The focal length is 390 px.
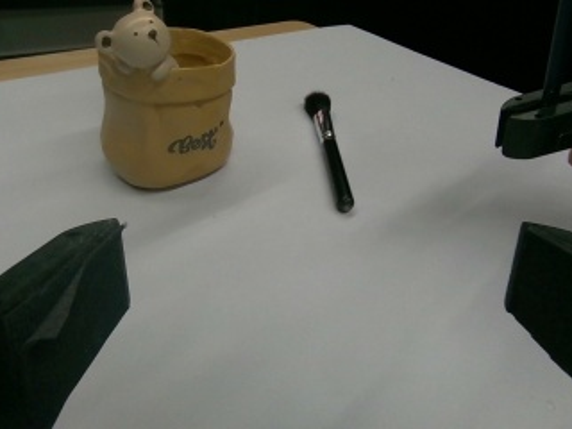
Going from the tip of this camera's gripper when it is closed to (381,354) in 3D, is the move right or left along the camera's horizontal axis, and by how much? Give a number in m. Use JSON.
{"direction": "right", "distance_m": 0.038}

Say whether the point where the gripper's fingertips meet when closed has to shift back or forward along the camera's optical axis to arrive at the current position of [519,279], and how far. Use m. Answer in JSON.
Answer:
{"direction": "back", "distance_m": 0.028}

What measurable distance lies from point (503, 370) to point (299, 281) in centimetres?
10.6

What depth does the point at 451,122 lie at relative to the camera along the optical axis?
1.270 ft

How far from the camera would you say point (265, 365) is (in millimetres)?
169

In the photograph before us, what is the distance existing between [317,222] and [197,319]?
3.89 inches

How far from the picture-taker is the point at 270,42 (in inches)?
19.35

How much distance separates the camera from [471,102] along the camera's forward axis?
0.435 m

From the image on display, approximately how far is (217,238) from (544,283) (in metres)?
0.169

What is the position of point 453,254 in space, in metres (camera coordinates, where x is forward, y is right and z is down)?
(0.241, 0.103, 0.025)

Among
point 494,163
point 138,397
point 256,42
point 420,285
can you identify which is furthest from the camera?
point 256,42

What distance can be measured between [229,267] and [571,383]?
0.577 ft

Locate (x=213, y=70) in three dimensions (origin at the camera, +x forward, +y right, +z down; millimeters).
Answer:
(216, -41, -80)

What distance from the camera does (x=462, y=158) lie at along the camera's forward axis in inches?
13.22

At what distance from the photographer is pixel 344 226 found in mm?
246

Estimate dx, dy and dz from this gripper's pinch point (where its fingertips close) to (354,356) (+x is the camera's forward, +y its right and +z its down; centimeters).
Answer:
(6.5, 2.4, 5.8)

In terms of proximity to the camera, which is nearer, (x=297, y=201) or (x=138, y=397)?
(x=138, y=397)

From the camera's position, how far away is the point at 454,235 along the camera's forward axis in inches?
10.09

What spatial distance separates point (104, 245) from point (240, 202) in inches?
6.75

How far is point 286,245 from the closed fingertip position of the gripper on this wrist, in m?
0.113

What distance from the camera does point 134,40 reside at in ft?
0.585

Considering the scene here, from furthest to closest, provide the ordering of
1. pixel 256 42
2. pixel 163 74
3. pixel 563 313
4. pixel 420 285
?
pixel 256 42 → pixel 420 285 → pixel 163 74 → pixel 563 313

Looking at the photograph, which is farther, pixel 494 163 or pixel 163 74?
pixel 494 163

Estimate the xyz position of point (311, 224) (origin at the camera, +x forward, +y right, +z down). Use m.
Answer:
(0.243, 0.016, 0.006)

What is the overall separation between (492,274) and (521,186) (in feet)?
0.390

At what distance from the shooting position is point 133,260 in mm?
201

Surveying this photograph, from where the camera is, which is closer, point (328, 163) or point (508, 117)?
point (508, 117)
